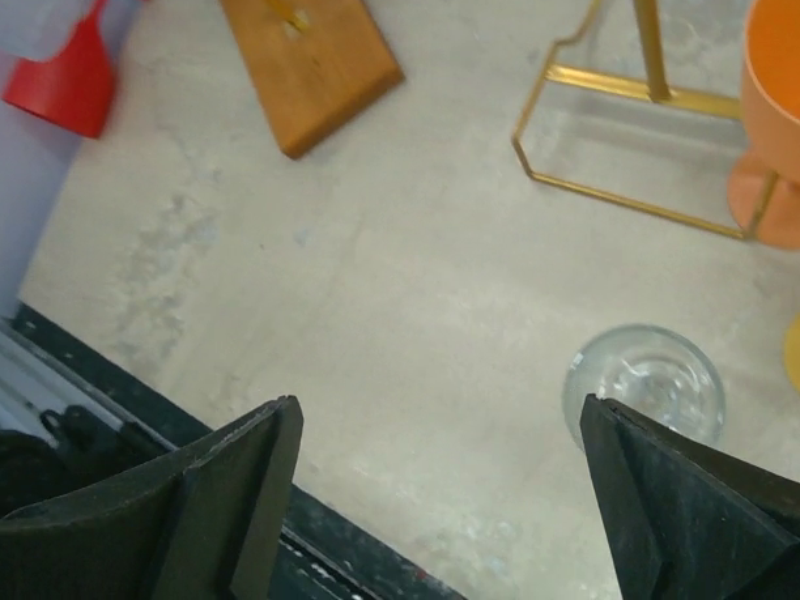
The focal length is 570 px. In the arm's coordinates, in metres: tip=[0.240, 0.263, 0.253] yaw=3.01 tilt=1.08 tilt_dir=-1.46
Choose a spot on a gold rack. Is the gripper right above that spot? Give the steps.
Gold rack: at (652, 90)
Going straight down, the gripper lands at: (597, 408)
Error right in the picture ≈ 0.051 m
Error up in the picture ≈ 0.172 m
Picture right, in the arm's axes = (cos(yaw), sin(yaw)) = (cos(3.01), sin(3.01)) = (-0.991, 0.131)
Picture up, in the arm's axes = (-sin(yaw), cos(yaw)) = (-0.131, -0.991)
Move = error right × picture right + error up × picture up = 0.051 × (-0.991, 0.131) + 0.172 × (-0.131, -0.991) = (-0.073, -0.164) m
Target = tip + move = (0.240, 0.263) + (-0.073, -0.164) = (0.167, 0.099) m
Length of the move = √((-0.073)² + (-0.164)²) = 0.180 m
Lined up (within 0.02 m)? 0.180 ≥ 0.02, so no
